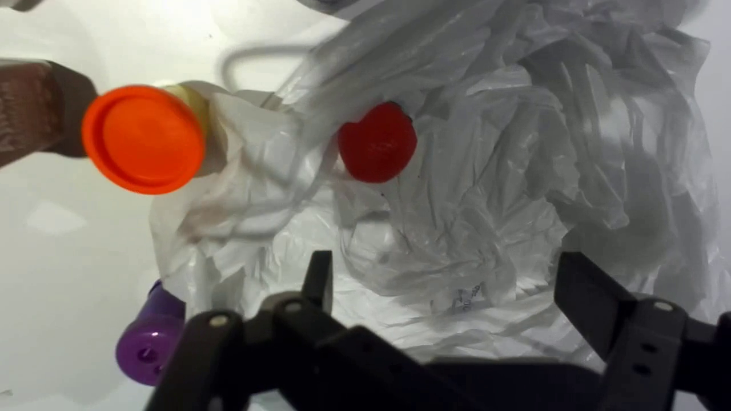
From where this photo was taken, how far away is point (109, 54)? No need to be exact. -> 22 cm
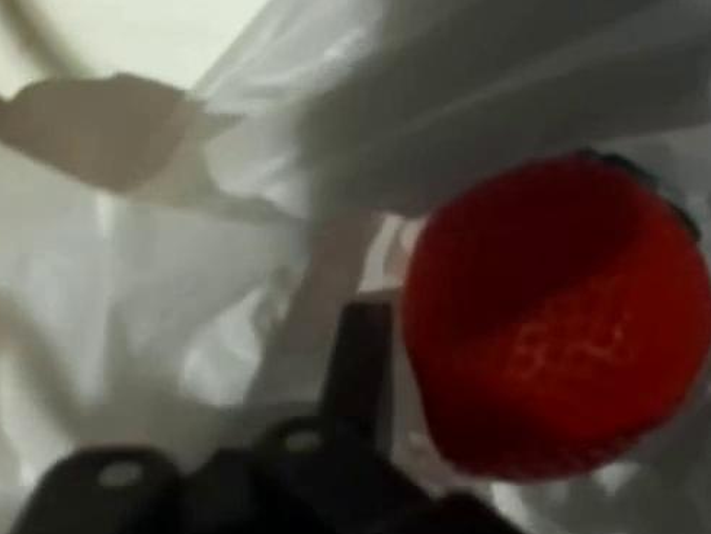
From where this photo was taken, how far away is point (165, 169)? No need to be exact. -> 17 cm
